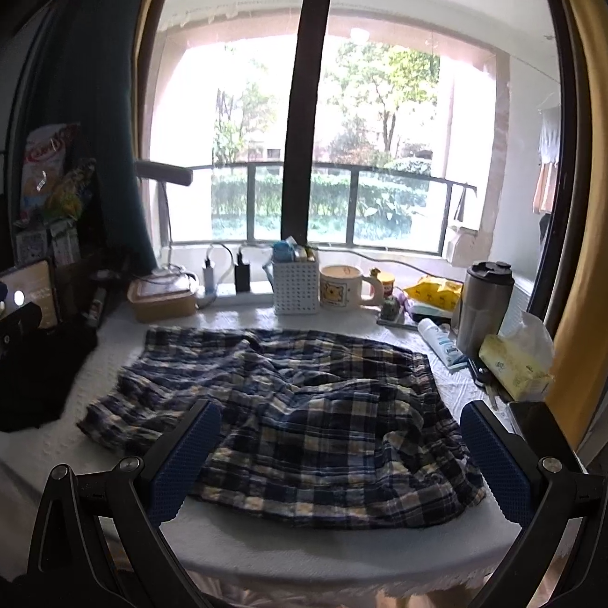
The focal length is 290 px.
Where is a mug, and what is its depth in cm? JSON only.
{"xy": [339, 281], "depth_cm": 59.6}
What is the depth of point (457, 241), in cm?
203.3
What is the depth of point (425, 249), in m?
2.25
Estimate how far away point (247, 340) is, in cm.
45.3
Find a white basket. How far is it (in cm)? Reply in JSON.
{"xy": [295, 279], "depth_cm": 57.1}
